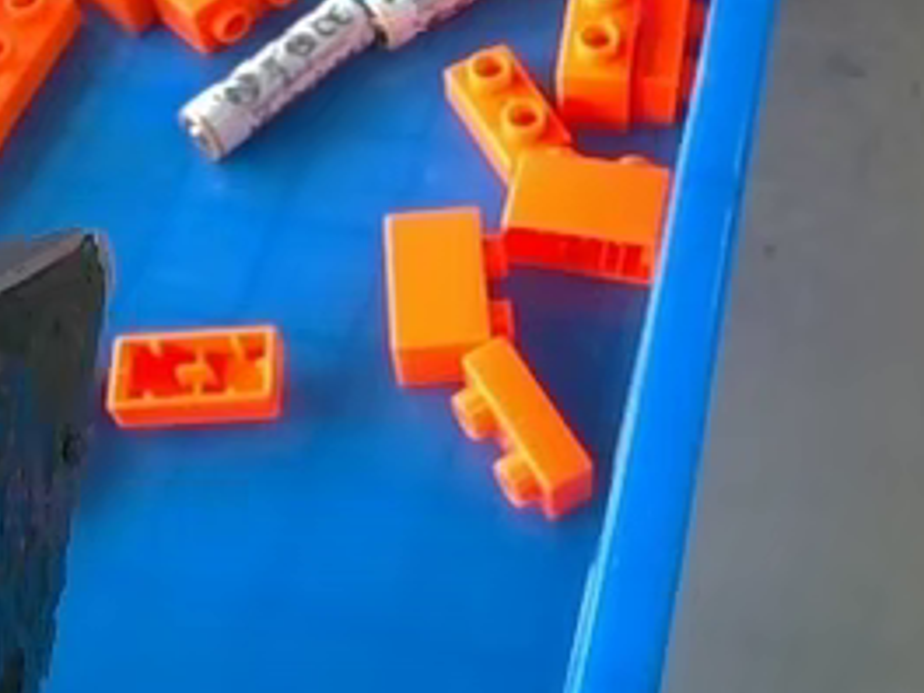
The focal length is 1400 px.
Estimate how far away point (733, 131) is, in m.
0.221
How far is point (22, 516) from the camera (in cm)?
8.3
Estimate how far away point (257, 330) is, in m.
0.249
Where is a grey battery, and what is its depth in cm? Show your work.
Pixel: (327, 33)
Endpoints: (192, 140), (362, 12)
Size in pixels = √((362 - 192)² + (140 - 12)²) = 213 px
Physical size ≈ 4.5 cm
Distance = focal length × physical size / size in pixels = 1400 × 4.5 / 213 = 29.6 cm
